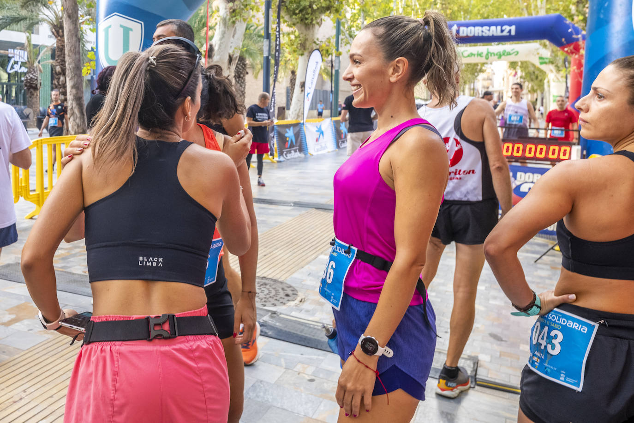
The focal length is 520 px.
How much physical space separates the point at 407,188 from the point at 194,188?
24.3 inches

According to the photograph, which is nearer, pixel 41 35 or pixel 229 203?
pixel 229 203

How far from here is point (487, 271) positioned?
5879mm

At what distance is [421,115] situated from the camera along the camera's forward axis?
3.48m

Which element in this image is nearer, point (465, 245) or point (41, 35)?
point (465, 245)

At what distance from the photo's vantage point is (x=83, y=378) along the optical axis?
1.40 m

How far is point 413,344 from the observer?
169 cm

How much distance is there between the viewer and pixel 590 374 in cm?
161

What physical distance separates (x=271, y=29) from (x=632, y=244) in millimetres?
14413

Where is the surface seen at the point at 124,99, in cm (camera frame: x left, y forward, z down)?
(54, 145, -31)

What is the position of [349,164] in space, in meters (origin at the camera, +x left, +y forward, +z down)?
(-0.11, 1.76, -0.16)

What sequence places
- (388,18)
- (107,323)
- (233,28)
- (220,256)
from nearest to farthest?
(107,323), (388,18), (220,256), (233,28)

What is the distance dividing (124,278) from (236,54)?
12467 millimetres

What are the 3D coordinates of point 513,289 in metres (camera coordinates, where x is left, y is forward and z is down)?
(-0.69, 1.82, 0.27)

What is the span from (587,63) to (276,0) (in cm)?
1279

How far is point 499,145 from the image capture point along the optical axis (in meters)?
3.21

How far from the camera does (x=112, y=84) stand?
4.94 ft

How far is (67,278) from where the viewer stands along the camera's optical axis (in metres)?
5.09

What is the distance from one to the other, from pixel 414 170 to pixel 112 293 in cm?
92

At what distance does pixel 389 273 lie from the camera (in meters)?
1.58

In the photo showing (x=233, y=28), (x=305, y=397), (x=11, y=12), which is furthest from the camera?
(x=11, y=12)

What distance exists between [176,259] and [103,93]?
9.08ft

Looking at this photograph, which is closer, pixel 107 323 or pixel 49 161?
pixel 107 323
